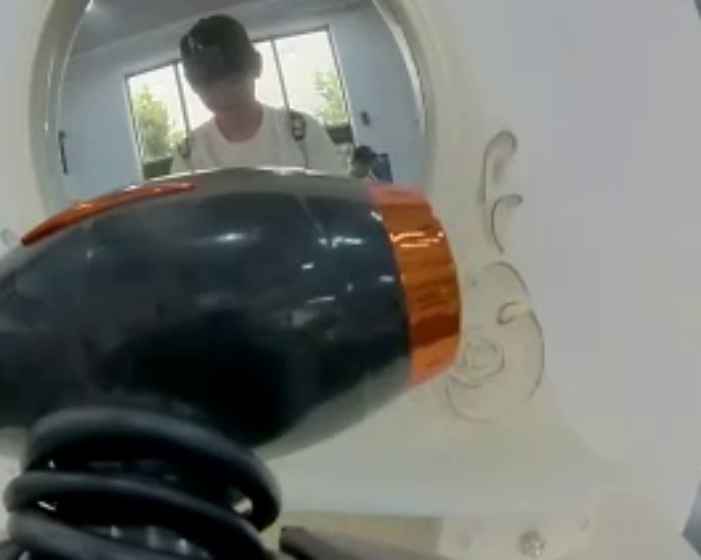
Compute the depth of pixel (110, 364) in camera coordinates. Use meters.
Somewhere near 0.077 meters.
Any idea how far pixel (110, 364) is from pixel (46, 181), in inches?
It's about 18.4 inches.
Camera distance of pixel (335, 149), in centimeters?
It's 44.8 centimeters away.
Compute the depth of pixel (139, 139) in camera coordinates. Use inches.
Looks like 16.7 inches.
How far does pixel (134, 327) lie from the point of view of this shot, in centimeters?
Roughly 7.7 centimeters from the viewpoint.
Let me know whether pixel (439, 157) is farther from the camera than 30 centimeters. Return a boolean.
True
